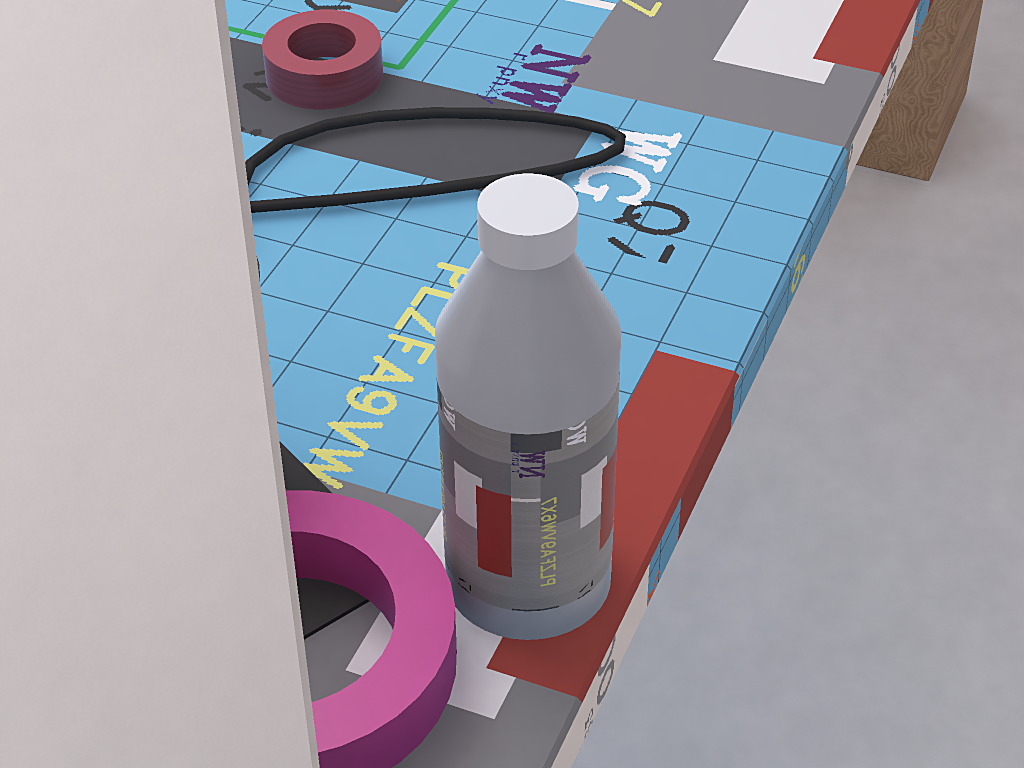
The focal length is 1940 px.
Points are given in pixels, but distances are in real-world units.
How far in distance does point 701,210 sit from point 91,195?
556mm

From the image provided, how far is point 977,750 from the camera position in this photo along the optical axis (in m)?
1.560

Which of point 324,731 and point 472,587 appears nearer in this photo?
point 324,731

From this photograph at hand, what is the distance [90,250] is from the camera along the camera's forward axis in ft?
1.017

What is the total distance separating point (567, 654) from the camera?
65.9 cm

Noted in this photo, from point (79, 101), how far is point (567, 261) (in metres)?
0.299

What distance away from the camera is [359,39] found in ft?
2.967

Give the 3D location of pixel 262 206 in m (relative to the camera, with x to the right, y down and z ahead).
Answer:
(-0.107, -0.076, 0.832)

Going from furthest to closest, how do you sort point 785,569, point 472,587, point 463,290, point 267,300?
1. point 785,569
2. point 267,300
3. point 472,587
4. point 463,290

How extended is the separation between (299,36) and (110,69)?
63.3 centimetres

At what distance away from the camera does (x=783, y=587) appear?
1.688 metres

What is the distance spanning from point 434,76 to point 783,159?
17.2 cm

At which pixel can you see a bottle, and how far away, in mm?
(528, 419), 592 mm

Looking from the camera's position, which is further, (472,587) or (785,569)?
(785,569)

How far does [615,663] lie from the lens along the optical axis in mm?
681

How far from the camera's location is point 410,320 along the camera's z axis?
786 millimetres

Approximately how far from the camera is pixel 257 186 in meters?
0.853

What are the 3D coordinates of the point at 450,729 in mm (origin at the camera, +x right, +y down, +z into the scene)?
(-20, 113, 636)
